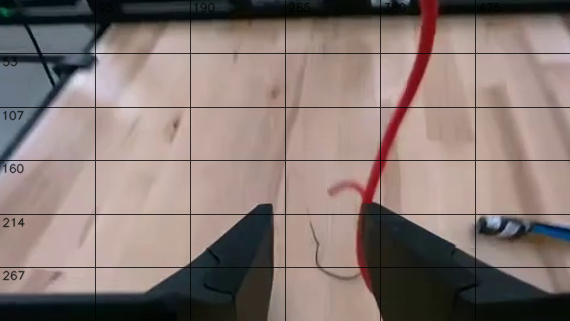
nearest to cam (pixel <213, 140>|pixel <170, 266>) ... pixel <170, 266>
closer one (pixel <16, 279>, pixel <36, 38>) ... pixel <16, 279>
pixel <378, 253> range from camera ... 8.9 cm
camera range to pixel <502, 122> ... 35.5 cm
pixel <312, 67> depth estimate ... 43.8 cm
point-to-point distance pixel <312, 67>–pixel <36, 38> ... 44.8 cm
